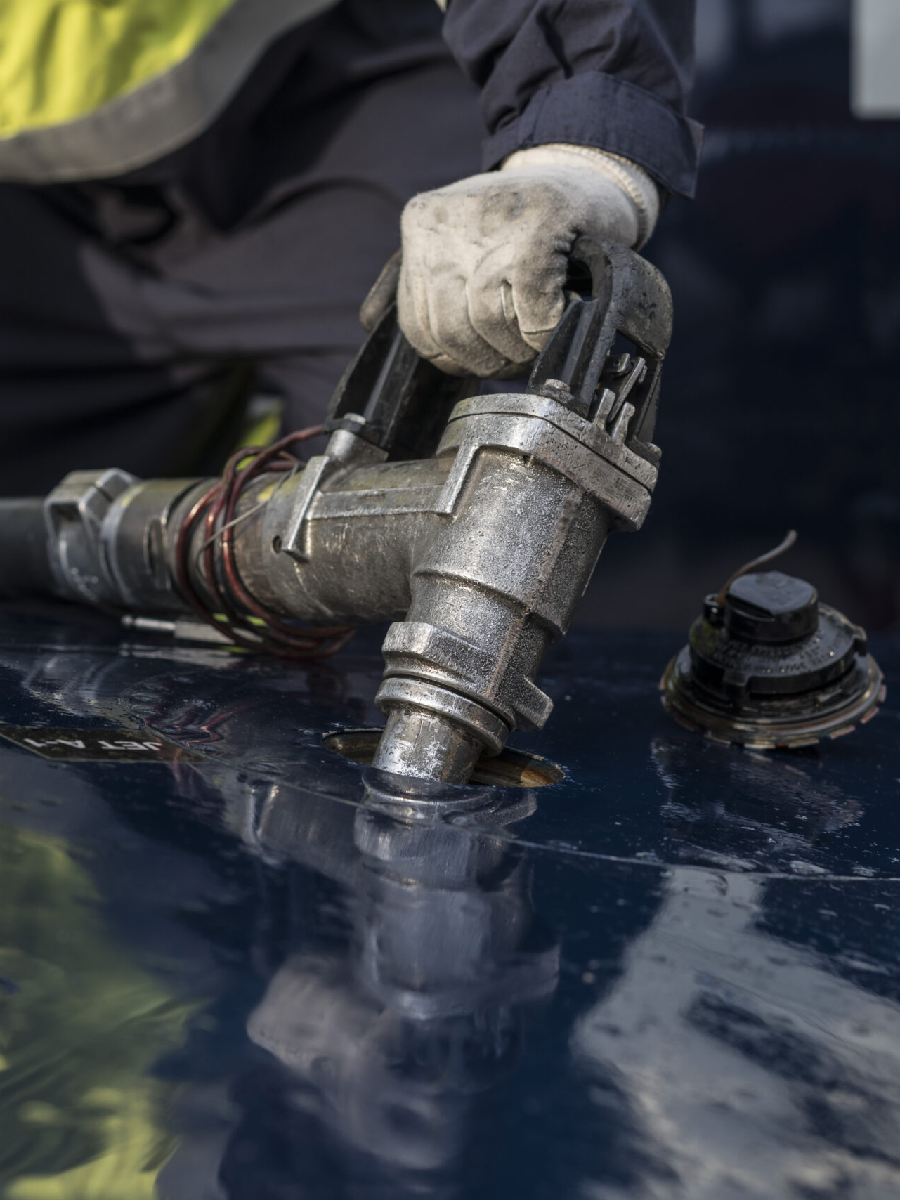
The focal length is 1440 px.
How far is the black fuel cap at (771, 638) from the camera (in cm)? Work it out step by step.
Edge pixels: (680, 722), (840, 613)
Real size ≈ 15.2 cm
Size in the image = sqrt((840 - 680)^2 + (722 - 613)^2) = 194 px
Distance from the camera = focal length * real size / size in the image = 1440 * 15.2 / 194 = 112.8 cm
